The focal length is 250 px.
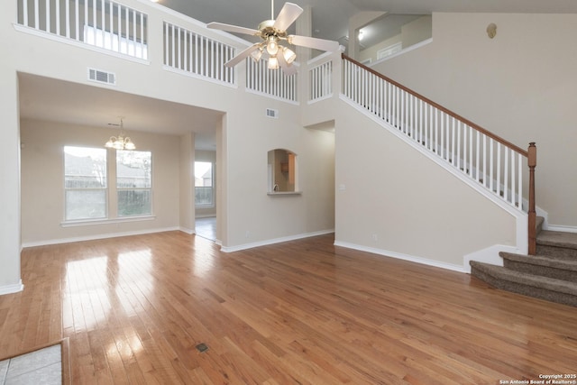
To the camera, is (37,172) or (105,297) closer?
(105,297)

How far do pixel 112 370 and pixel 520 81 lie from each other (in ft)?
20.8

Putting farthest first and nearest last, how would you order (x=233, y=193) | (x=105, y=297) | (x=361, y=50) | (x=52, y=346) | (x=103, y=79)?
(x=361, y=50) → (x=233, y=193) → (x=103, y=79) → (x=105, y=297) → (x=52, y=346)

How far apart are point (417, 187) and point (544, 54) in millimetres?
2802

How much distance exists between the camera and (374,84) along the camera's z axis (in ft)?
15.6

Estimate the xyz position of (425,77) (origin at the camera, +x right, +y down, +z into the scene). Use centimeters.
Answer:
(287, -242, 530)

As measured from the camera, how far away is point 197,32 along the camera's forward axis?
4.39 metres

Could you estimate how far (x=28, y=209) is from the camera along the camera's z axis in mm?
5180

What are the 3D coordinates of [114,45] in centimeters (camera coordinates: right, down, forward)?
(-396, -335, 576)

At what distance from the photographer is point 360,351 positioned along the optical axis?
6.31 ft

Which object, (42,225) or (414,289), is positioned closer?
(414,289)

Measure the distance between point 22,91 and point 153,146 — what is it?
10.3 feet

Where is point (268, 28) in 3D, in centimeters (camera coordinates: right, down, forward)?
(-22, -174, 268)

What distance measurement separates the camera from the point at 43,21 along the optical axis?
5027mm

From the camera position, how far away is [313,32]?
7570 mm

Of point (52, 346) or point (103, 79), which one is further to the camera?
point (103, 79)

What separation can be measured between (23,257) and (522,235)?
7.72m

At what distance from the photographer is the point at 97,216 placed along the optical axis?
6.07m

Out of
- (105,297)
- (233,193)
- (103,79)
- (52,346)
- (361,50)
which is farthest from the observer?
(361,50)

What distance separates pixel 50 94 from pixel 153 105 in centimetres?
138

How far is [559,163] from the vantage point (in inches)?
151

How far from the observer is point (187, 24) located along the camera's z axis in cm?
428

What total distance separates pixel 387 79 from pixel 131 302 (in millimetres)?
5048
